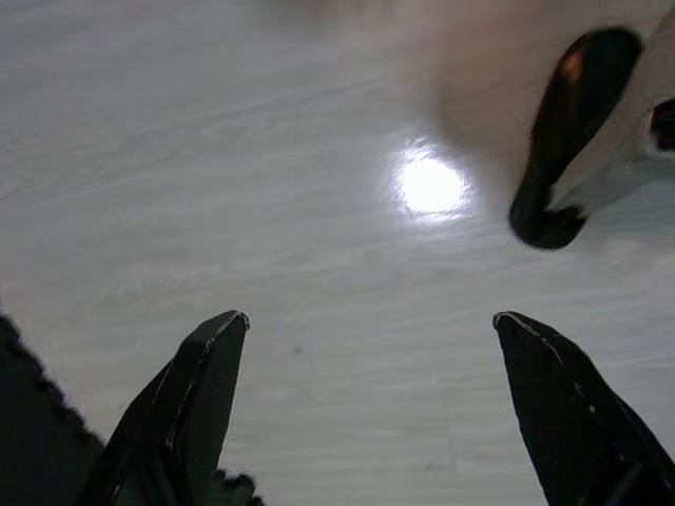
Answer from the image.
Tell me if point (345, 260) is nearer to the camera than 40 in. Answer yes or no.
Yes

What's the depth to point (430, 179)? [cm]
45.1 cm or so.

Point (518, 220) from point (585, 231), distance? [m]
They're about 0.073 m apart.

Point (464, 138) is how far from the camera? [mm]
About 431 mm from the camera.

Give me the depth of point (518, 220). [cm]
I'd estimate 45.0 cm.

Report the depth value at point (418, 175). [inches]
Maybe 17.7 in.

